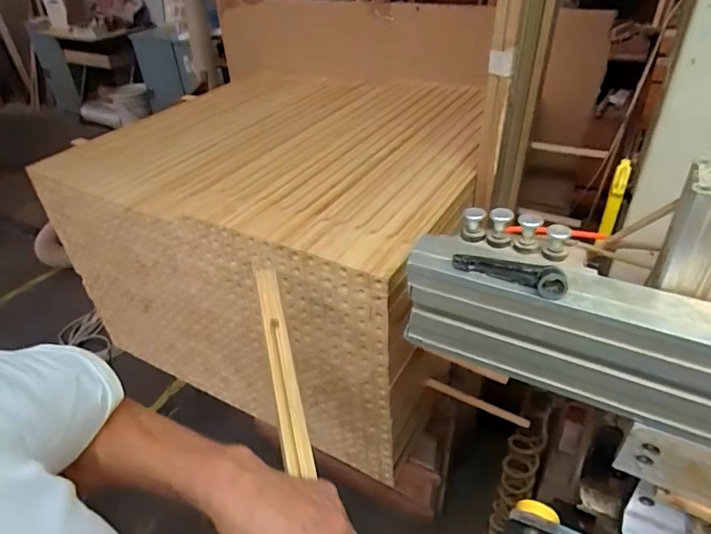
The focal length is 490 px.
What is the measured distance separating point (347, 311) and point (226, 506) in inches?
13.03

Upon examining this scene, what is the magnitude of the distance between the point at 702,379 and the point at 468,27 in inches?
42.76

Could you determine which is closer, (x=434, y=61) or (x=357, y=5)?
(x=357, y=5)

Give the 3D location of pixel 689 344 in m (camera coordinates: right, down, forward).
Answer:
(0.238, 0.055, 0.346)

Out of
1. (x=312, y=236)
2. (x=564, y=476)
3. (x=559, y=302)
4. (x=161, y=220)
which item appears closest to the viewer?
(x=559, y=302)

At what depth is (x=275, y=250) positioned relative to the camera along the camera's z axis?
0.656 meters

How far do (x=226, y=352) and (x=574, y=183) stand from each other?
0.940 metres

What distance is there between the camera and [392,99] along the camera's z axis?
1149mm

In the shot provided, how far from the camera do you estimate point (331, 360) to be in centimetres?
73.8

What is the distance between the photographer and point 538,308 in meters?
0.393

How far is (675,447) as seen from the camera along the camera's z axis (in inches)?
15.88

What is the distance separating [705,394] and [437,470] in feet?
3.403

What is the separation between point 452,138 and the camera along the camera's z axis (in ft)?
3.064

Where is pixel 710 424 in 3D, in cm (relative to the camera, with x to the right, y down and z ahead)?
(27.3, 12.1, 37.3)

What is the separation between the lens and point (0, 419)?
0.262 meters

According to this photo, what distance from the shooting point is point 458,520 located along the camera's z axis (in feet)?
5.347

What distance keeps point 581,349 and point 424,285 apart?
0.139 meters

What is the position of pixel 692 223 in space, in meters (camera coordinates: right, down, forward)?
(0.249, -0.032, 0.359)

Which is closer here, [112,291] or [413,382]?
[413,382]

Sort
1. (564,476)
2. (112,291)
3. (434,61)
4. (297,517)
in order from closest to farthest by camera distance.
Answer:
(297,517)
(564,476)
(112,291)
(434,61)

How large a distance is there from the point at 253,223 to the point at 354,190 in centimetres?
16.4

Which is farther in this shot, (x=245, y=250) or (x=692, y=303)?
(x=245, y=250)

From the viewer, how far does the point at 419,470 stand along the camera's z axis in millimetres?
1348
